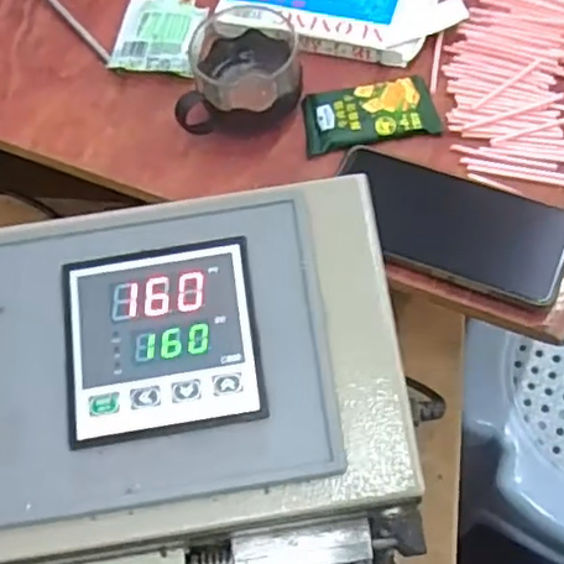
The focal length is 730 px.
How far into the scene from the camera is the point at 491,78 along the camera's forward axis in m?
0.528

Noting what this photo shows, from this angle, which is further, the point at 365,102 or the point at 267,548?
the point at 365,102

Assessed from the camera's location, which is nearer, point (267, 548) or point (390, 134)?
point (267, 548)

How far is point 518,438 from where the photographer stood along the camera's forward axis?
0.611 m

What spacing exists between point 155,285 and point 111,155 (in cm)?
29.3

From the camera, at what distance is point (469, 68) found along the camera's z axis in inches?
21.19

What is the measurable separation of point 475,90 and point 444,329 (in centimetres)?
18.6

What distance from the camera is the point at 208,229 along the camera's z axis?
0.945ft

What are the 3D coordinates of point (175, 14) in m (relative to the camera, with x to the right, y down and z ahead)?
(-0.085, -0.215, 0.600)

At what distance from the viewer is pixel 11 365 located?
0.278m

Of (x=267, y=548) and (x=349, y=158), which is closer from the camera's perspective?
(x=267, y=548)

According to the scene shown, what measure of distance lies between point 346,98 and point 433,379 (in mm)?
225

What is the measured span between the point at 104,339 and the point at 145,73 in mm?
353

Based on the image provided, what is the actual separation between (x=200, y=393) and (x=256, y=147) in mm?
299

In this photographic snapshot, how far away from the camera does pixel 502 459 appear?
1.997ft

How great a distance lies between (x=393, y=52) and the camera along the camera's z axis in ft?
1.780

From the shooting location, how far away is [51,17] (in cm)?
61.7

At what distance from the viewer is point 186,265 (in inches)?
11.18

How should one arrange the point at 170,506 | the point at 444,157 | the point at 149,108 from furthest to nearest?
the point at 149,108 → the point at 444,157 → the point at 170,506

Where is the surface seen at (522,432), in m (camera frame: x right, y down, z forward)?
(0.207, 0.129, 0.613)

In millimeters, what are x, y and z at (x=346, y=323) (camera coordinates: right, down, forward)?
(24, 16, 273)

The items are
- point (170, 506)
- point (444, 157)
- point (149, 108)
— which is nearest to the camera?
point (170, 506)
